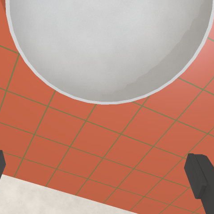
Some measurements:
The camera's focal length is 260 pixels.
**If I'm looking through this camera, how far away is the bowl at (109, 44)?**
~25.0cm

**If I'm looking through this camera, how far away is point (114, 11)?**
~23.3cm

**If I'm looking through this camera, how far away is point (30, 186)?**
~63.9cm

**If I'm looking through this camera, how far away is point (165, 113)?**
~30.9cm

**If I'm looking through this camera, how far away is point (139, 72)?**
~24.9cm

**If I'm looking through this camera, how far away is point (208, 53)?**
~26.6cm

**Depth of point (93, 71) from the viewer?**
~25.2cm

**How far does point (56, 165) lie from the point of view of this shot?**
~35.7cm

